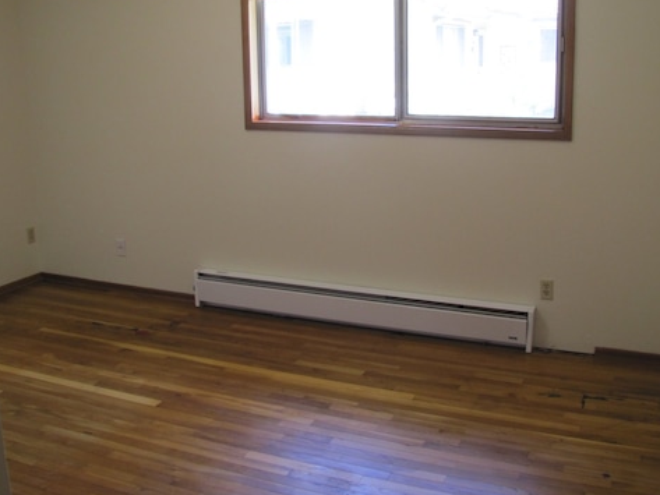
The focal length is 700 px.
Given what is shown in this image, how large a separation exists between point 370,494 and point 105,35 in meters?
3.52

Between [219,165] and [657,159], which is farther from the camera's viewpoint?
[219,165]

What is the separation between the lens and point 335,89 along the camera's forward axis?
13.7ft

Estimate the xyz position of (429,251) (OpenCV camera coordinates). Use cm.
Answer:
(58, 2, 405)

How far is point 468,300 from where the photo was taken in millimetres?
3968

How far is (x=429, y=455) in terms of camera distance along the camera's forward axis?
288 centimetres

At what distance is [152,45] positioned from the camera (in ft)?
14.8

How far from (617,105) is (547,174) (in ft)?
1.62

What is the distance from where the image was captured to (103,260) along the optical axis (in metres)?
5.12

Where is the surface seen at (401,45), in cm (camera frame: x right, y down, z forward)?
(41, -116, 393)

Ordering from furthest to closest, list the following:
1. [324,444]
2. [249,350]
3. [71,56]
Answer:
[71,56] > [249,350] > [324,444]

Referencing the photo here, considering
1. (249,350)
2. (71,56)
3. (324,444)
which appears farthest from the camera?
(71,56)

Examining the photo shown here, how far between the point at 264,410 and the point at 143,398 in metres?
0.63

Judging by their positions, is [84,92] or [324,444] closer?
[324,444]

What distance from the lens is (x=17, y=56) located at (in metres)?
5.02

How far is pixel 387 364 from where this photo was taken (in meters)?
3.75

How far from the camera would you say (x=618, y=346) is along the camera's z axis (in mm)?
3728

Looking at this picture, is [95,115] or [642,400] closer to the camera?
[642,400]

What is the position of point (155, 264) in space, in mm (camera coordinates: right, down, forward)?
(-1218, 115, 4911)

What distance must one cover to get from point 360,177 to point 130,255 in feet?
6.20

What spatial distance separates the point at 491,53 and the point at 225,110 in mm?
1689

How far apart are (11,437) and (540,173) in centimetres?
286

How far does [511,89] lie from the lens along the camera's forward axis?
3.74 m
